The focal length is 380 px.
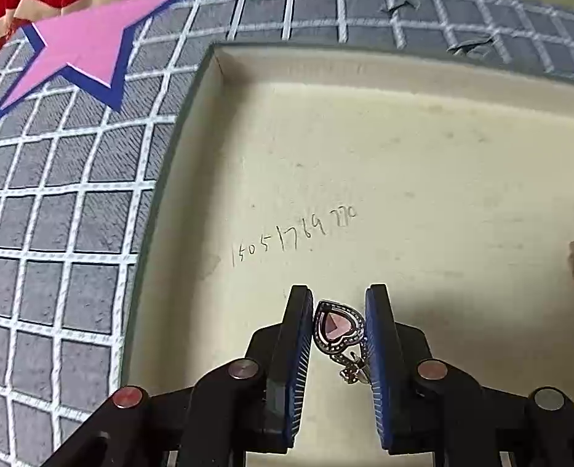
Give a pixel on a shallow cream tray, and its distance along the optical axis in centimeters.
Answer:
(459, 148), 18.9 centimeters

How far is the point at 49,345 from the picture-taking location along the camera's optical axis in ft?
0.572

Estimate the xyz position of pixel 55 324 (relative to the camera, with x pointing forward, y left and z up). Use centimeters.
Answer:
(17.8, 12.9, -5.2)

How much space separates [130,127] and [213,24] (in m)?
0.103

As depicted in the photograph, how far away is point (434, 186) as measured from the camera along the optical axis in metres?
0.182

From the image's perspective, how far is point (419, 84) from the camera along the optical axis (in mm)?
198

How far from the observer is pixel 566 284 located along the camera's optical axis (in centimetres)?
15.6

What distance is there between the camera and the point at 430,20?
0.233 meters

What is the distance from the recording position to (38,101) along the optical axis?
0.241m

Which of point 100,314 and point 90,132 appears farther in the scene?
point 90,132

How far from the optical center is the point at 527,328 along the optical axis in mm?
152

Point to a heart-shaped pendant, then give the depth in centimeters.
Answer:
(336, 325), 12.5 centimeters

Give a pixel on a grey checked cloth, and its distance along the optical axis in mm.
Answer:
[29, 222], 203 mm

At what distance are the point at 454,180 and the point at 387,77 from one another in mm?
71

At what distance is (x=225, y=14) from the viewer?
0.830ft

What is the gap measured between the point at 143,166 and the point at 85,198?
4.1 cm

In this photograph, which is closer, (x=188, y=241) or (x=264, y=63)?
(x=188, y=241)

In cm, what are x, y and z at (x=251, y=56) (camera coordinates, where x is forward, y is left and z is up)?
(19.8, 2.2, 9.9)

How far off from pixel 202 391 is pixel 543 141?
0.736 ft
